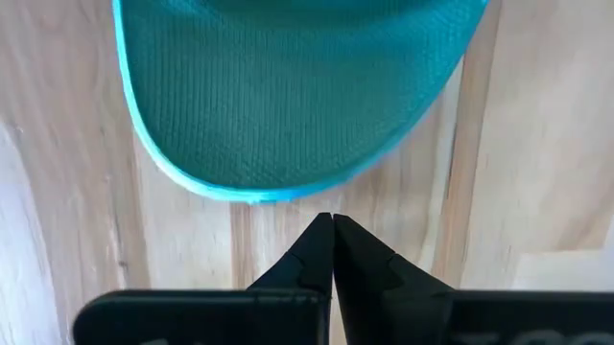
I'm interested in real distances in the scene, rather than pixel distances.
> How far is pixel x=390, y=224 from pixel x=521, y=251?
Around 6.9 centimeters, point to point.
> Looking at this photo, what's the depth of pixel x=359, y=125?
I'd say 11.2 centimeters.
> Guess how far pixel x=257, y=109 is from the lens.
It's roughly 10.4 centimeters from the lens.
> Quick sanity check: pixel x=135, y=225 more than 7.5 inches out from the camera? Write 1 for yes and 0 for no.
0
